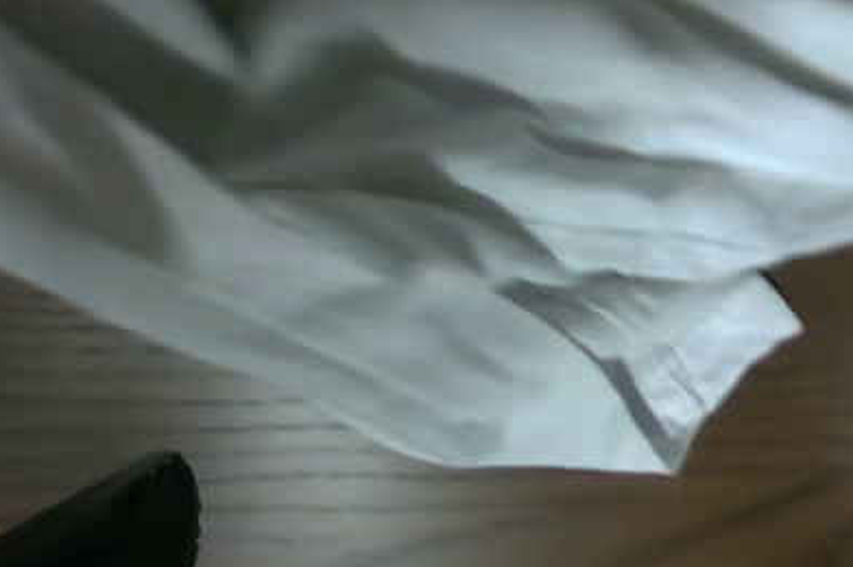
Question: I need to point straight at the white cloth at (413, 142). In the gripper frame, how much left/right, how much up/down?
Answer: It's 0.022 metres left and 0.023 metres up in the gripper's frame.

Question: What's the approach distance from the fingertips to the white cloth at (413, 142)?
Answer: Approx. 0.074 metres.

